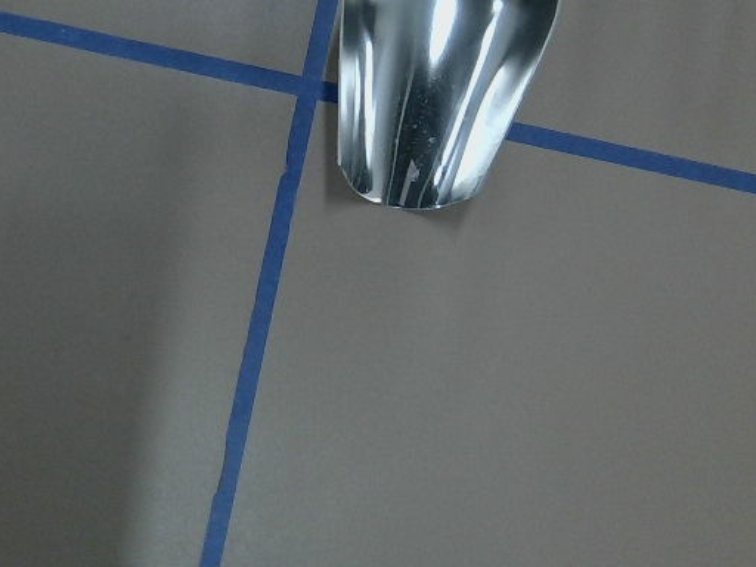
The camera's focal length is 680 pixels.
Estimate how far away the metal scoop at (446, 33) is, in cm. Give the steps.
True span ≈ 9.4 cm
Edge pixels: (340, 21), (547, 45)
Span in pixels = √((547 − 340)² + (45 − 21)²) = 208 px
Depth = focal length × true span / span in pixels = 680 × 9.4 / 208 = 30.7 cm
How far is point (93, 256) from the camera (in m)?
0.331
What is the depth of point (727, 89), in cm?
35.0
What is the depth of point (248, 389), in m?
0.335
